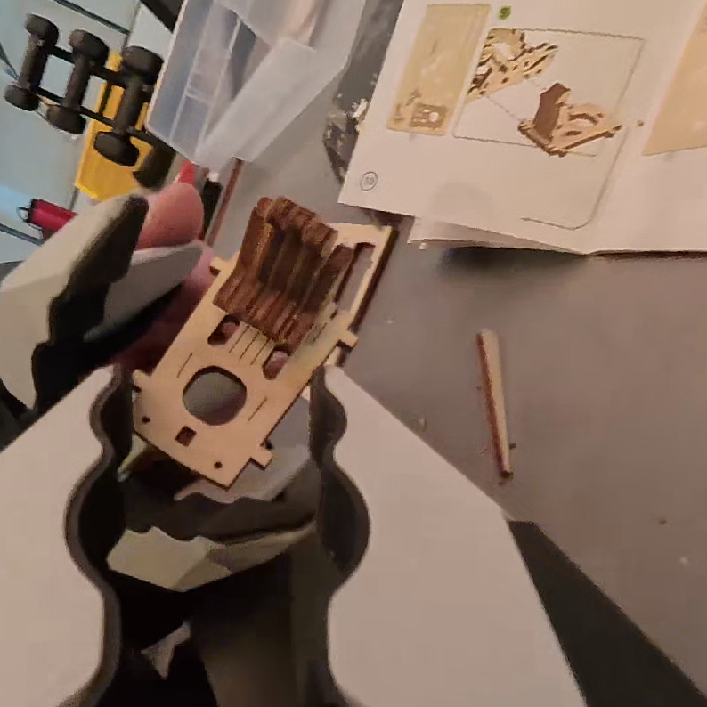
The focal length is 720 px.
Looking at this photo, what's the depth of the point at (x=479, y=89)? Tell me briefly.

Roughly 24.8 cm.

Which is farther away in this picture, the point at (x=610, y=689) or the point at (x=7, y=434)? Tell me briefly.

I'd go with the point at (x=7, y=434).

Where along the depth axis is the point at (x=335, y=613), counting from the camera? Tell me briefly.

The point at (x=335, y=613) sits about 7.7 cm away.

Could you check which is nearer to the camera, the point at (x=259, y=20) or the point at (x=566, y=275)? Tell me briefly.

The point at (x=566, y=275), I think.

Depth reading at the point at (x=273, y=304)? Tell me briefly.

Around 14.6 cm.

